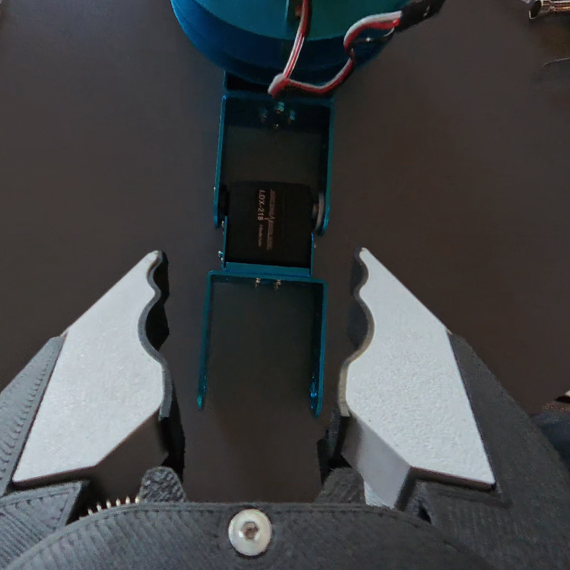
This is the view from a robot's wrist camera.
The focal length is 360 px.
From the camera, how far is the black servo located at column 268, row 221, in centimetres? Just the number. 17.1
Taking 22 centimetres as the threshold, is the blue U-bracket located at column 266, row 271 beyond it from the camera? No.
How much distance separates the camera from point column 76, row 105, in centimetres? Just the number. 19.1
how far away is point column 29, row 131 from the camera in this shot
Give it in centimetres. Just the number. 18.6
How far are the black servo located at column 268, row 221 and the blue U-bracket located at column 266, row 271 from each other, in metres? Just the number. 0.025
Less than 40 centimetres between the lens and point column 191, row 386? Yes.
